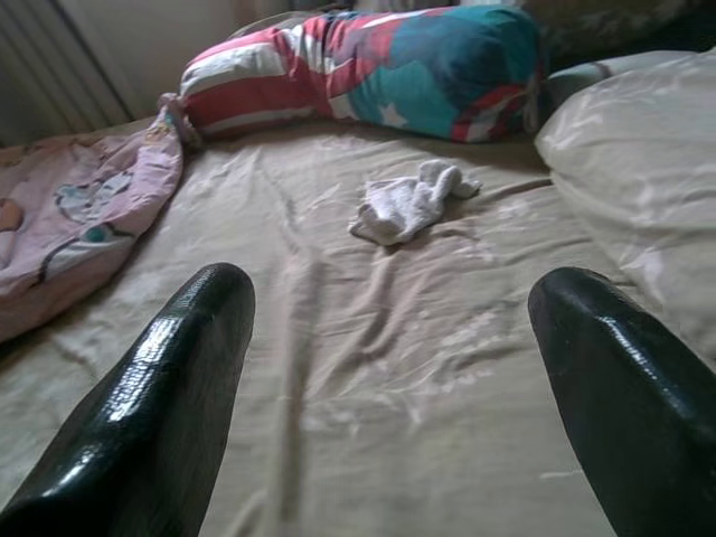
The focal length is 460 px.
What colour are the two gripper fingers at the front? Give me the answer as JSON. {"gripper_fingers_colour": "black"}
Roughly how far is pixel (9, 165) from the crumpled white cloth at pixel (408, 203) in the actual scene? about 120 centimeters
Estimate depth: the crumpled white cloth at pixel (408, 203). about 64 centimeters
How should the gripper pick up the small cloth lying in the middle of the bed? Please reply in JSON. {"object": "small cloth", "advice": "Pinch a raised fold from above, close the fingers gently, and lift straight up so the sheet beneath isn't caught."}
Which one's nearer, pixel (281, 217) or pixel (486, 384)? pixel (486, 384)
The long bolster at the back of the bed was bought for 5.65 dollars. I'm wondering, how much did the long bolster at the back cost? 5.65 dollars
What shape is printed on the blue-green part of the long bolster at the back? A white star
